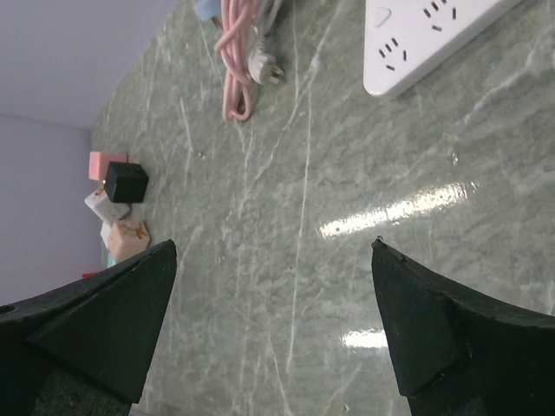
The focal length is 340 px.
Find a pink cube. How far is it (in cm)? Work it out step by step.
Location: (130, 238)
Edge pixels: (107, 246), (146, 228)
Size in pixels = sqrt((146 - 107)^2 + (246 - 228)^2) = 43 px
Real size ≈ 7.7 cm
Depth = focal length * real size / size in pixels = 340 * 7.7 / 43 = 60.9 cm
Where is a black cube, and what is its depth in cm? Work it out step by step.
Location: (126, 182)
Edge pixels: (105, 181), (147, 184)
Size in pixels = sqrt((147 - 105)^2 + (184 - 181)^2) = 42 px
Real size ≈ 7.5 cm
Depth = focal length * real size / size in pixels = 340 * 7.5 / 42 = 60.7 cm
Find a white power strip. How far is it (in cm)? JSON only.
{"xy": [413, 35], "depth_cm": 26.1}
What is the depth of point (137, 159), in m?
0.69
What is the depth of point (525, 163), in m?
0.24
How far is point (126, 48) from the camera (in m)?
0.67
